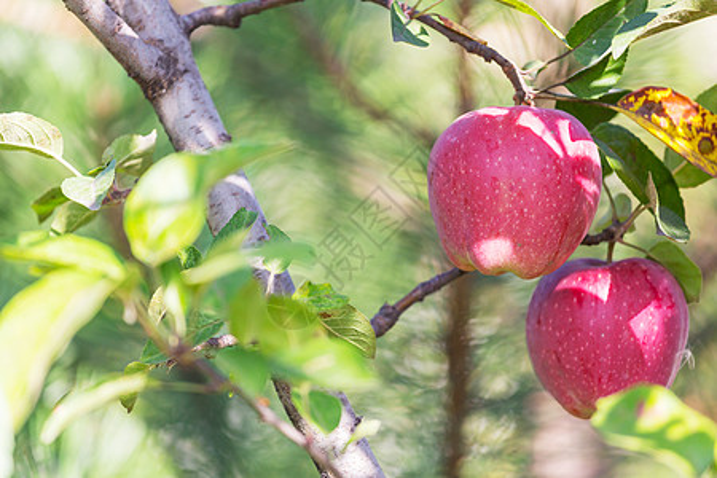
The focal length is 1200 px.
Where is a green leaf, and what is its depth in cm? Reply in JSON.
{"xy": [180, 198], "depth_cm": 37.9}
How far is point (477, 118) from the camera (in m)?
0.603
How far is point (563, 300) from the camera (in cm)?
65.9
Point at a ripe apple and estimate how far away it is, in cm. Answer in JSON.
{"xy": [513, 190], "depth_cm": 58.8}
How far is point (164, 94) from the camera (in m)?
0.564
